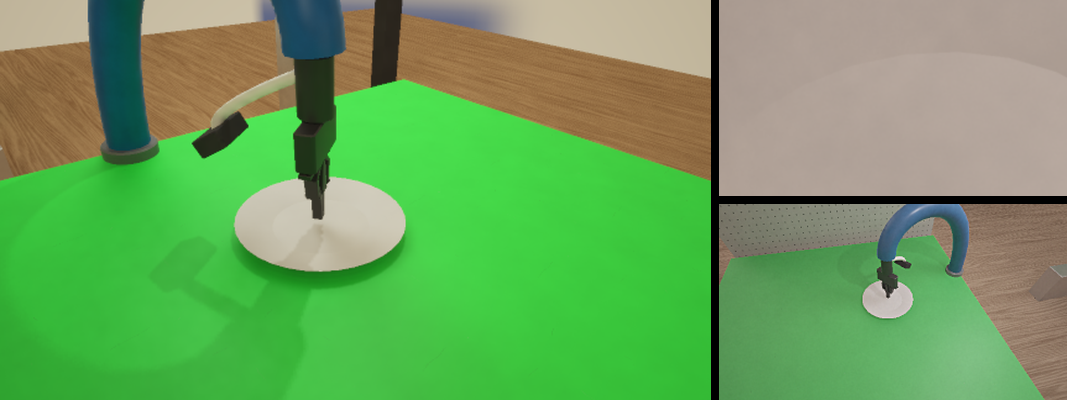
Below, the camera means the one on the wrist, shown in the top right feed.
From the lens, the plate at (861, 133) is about 12.9 centimeters away.
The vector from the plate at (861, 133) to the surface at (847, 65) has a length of 1.7 centimeters.
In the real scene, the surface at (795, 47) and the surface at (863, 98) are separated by 2.0 centimeters, point to point.
